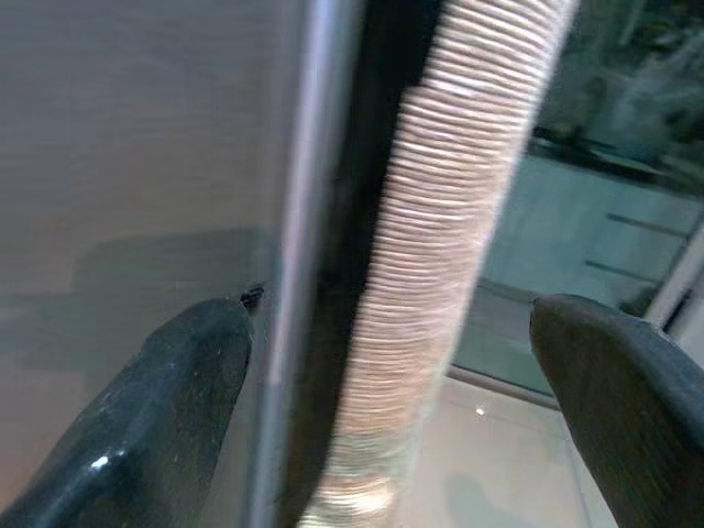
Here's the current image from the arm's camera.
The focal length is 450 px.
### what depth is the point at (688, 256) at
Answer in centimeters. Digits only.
110.6

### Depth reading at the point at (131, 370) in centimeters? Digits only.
6.5

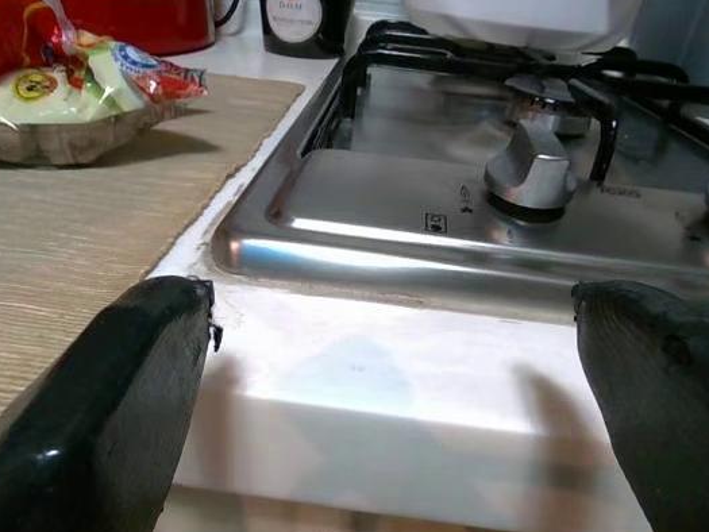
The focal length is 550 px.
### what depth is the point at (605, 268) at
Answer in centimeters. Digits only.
16.3

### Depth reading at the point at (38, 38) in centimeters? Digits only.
21.5

